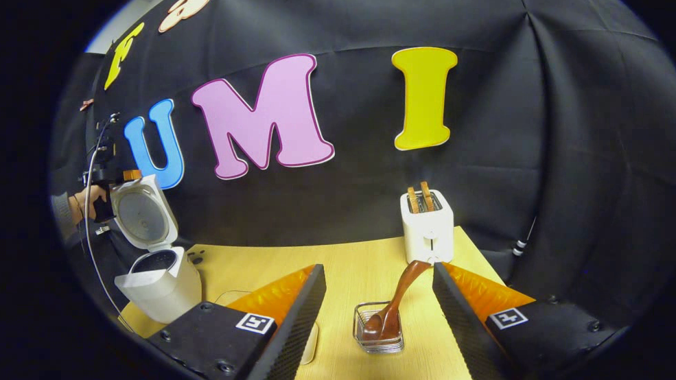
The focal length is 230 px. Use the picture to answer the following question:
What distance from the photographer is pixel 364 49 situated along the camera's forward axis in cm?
39.5

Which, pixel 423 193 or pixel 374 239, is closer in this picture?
pixel 423 193

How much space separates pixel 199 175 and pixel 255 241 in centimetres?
32.2

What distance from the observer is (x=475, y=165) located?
0.517 metres

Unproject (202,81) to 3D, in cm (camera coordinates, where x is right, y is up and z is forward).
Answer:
(-37.7, 31.0, 43.3)

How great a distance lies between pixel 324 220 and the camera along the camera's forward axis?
0.652 metres

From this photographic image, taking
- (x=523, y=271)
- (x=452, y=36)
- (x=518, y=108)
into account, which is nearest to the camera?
(x=452, y=36)

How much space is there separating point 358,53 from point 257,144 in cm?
34.6

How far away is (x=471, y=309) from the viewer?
0.075m

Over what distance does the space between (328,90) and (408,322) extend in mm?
584

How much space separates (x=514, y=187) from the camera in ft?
1.574

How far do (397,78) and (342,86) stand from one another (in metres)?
0.130

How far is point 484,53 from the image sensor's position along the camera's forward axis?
0.347 metres

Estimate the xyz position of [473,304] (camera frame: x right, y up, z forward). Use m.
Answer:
(0.063, -0.067, 0.079)

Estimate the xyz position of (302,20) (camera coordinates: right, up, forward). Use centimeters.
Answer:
(-10.5, 44.2, 36.1)

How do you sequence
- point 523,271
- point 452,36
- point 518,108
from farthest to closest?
point 523,271 > point 518,108 > point 452,36

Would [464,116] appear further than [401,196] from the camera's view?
No

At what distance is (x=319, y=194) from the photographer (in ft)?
1.972

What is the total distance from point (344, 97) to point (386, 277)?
1.660 feet

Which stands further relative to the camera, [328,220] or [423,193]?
[328,220]

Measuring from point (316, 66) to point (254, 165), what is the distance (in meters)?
0.321

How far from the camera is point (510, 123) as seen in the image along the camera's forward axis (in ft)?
1.365

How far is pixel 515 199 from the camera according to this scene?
49.1 centimetres
